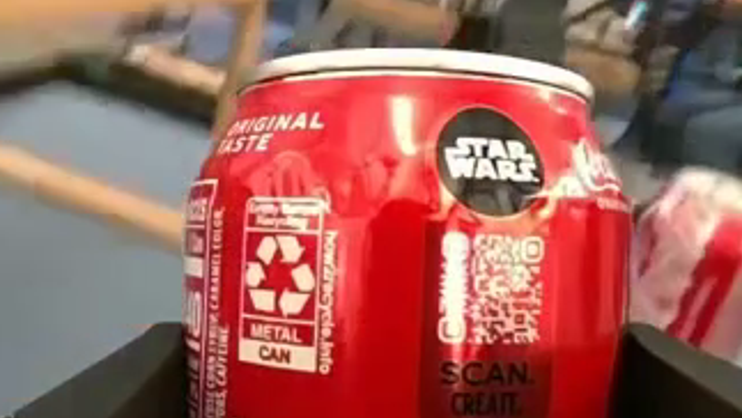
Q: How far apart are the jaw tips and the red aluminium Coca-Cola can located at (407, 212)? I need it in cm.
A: About 3.4 centimeters from the red aluminium Coca-Cola can located at (407, 212).
